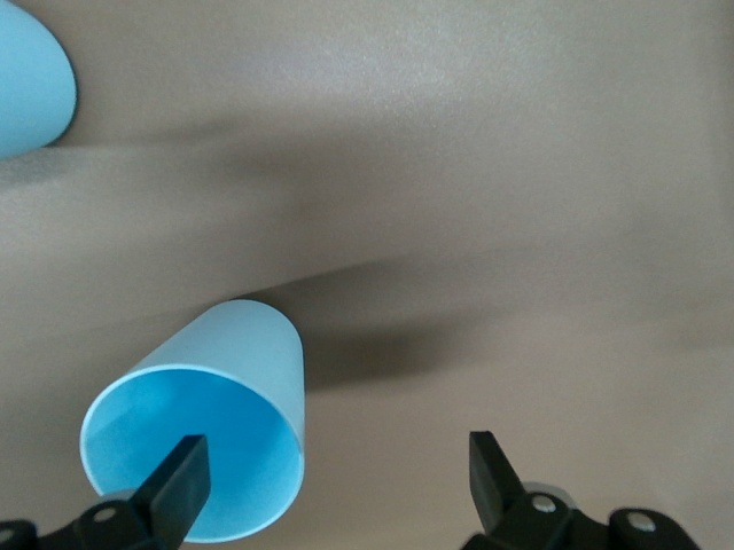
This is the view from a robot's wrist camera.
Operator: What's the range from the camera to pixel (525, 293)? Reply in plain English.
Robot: In camera coordinates, pixel (525, 293) has a depth of 22.7 cm.
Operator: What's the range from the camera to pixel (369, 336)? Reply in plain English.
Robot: In camera coordinates, pixel (369, 336) has a depth of 23.4 cm.
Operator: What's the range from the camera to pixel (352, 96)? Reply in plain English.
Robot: In camera coordinates, pixel (352, 96) has a depth of 19.4 cm.
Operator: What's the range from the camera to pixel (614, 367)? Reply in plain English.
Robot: In camera coordinates, pixel (614, 367) has a depth of 24.3 cm.
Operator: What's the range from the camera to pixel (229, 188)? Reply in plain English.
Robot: In camera coordinates, pixel (229, 188) has a depth of 20.6 cm.
